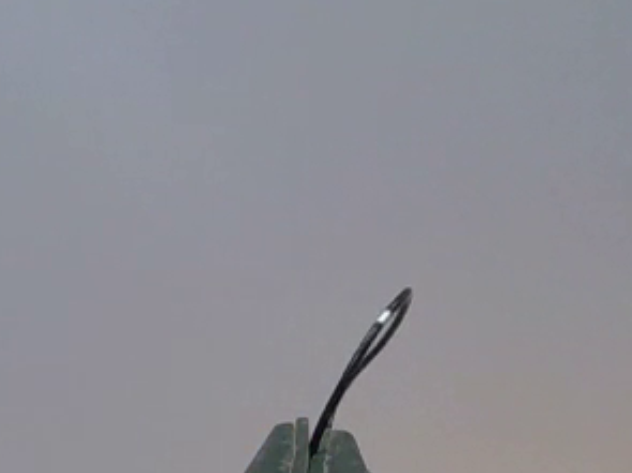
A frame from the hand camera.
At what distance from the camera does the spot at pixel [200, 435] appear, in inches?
27 inches.
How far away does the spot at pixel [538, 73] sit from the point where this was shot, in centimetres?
55 centimetres.
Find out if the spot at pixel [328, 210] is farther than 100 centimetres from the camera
No.
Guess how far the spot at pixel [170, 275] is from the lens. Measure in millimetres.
614 millimetres.
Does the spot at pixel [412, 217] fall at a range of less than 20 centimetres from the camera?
No.
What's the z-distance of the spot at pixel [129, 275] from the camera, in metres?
0.61 metres.
